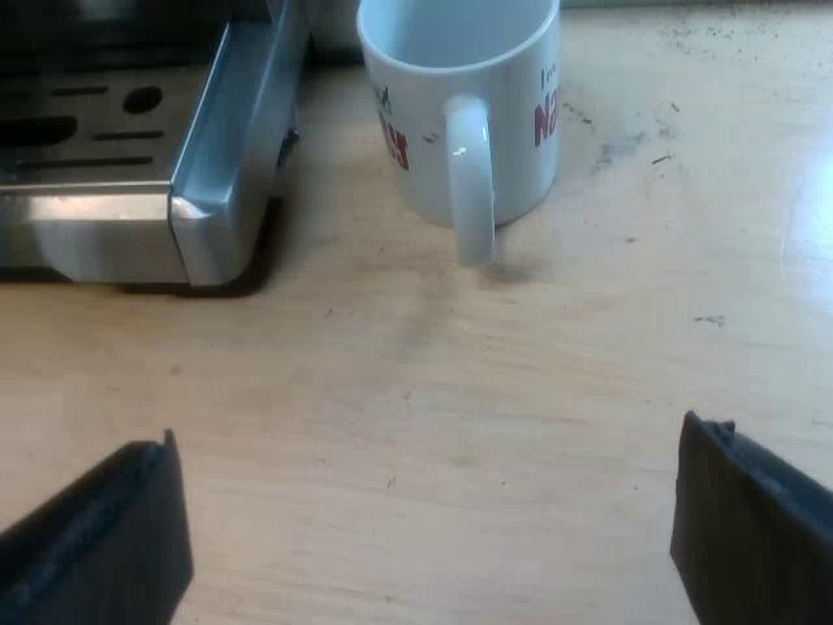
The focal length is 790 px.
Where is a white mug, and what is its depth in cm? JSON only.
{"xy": [464, 72], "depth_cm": 29.7}
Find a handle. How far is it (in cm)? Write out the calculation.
Location: (466, 113)
Edge pixels: (465, 97), (477, 265)
Apparent size = sqrt((477 - 465)**2 + (265 - 97)**2) = 168 px
Actual size ~ 6.6 cm
Depth = focal length * actual size / apparent size = 790 * 6.6 / 168 = 31.0 cm
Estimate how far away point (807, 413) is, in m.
0.304
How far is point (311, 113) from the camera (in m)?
0.436
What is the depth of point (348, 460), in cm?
32.0
